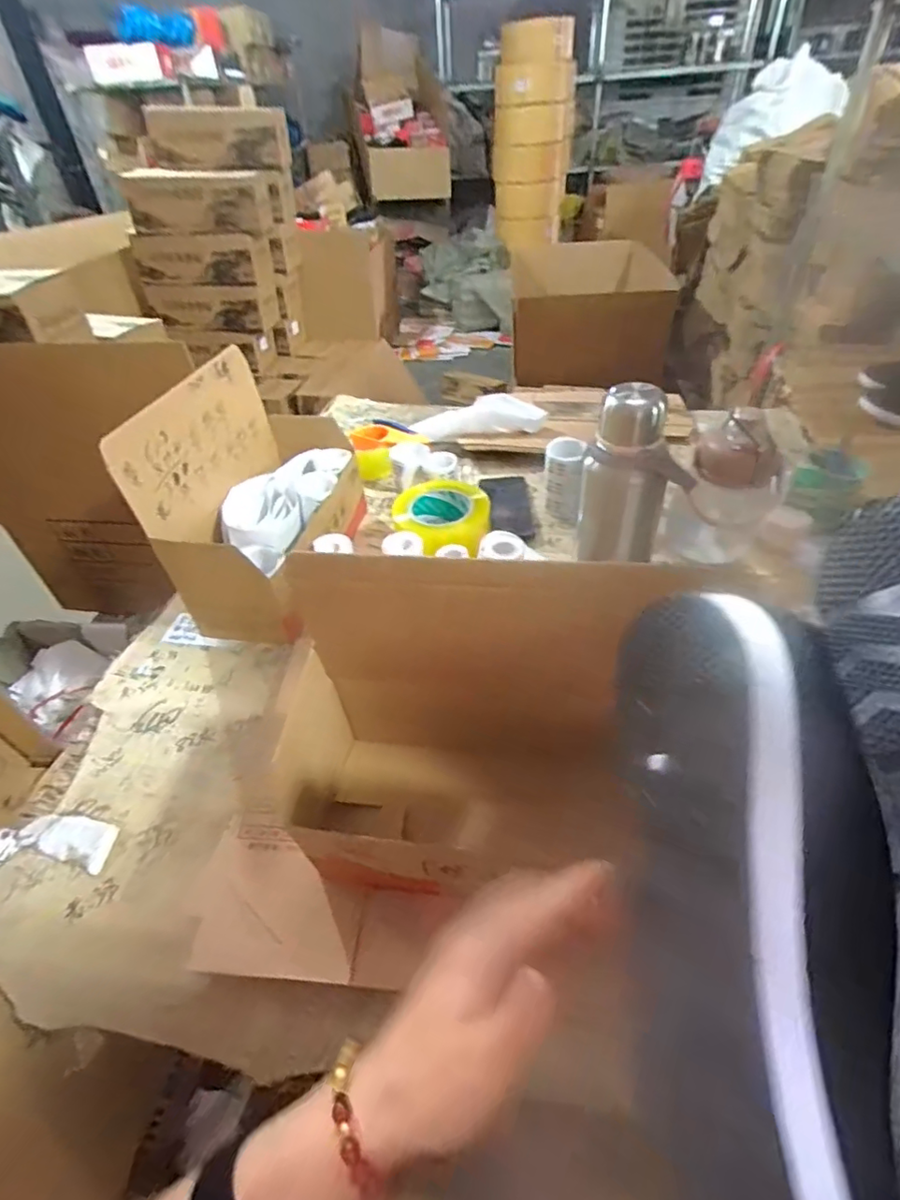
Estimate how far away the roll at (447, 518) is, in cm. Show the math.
Endpoints: (391, 517), (490, 517)
Real span ≈ 12.8 cm
Span in the image = 490 − 391 = 99 px
Focal length ≈ 560 px
Distance = focal length × real span / span in the image = 560 × 12.8 / 99 = 72.4 cm
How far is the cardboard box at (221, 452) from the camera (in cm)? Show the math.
Endpoints: (148, 404), (300, 632)
Real span ≈ 35.9 cm
Span in the image = √((300 − 148)² + (632 − 404)²) = 274 px
Distance = focal length × real span / span in the image = 560 × 35.9 / 274 = 73.4 cm
